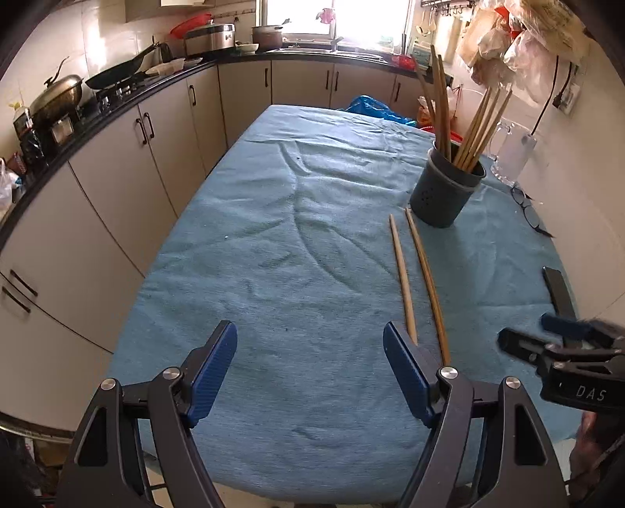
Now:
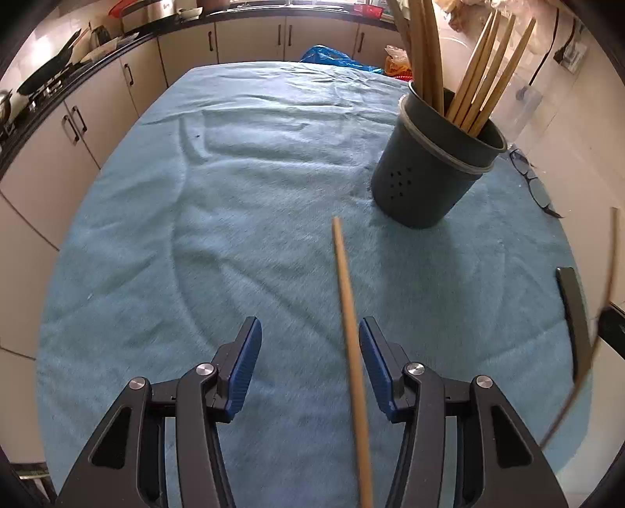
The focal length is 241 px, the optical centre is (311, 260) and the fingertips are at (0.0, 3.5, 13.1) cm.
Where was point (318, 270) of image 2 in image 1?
[382, 239]
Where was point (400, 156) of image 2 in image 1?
[426, 184]
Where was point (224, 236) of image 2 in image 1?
[329, 215]
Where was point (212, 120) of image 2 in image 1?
[304, 149]
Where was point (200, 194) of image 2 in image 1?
[310, 192]
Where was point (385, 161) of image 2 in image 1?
[418, 188]
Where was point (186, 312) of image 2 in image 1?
[307, 250]
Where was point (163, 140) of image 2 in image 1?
[269, 155]
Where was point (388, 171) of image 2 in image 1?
[420, 193]
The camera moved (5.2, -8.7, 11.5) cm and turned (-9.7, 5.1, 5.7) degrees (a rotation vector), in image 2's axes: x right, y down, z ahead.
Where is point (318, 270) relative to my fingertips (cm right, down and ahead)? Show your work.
Match in image 1: (382, 239)
Lens distortion: small
With the camera's turn undone = (382, 239) rotated by (9.7, -5.1, -5.7) degrees = (357, 192)
Parallax in y = 192 - 270 = -78 px
Pixels from centre = 192 - 260 = -68 px
Depth = (focal length × move down - pixels from centre × move ahead) / parallax = (241 × (-8.7) - (-68) × 11.5) / (-78) = (-2096.7 - (-782)) / (-78) = -1314.7 / (-78) = 16.9 cm
Right of the camera = (x - centre x) × depth / focal length = (318 - 311) × 16.9 / 241 = 0.5 cm
Down from the camera = (y - centre y) × depth / focal length = (270 - 260) × 16.9 / 241 = 0.7 cm
Offset = (right, down, depth) - fingertips = (0.5, 0.7, 16.9) - (0.0, 3.5, 13.1) = (0.5, -2.8, 3.8) cm
If I closed now, would that point be between the fingertips? no
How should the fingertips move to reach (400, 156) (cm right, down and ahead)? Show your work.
Match in image 1: (426, 184)
Lens distortion: too large to triangulate
Depth ≈ 14.8 cm
Right of the camera ≈ 6.2 cm
Down from the camera ≈ -7.3 cm
Offset = (right, down, depth) - fingertips = (6.2, -7.3, 14.8) - (0.0, 3.5, 13.1) = (6.2, -10.8, 1.7) cm
If I closed now, would that point be between the fingertips? no
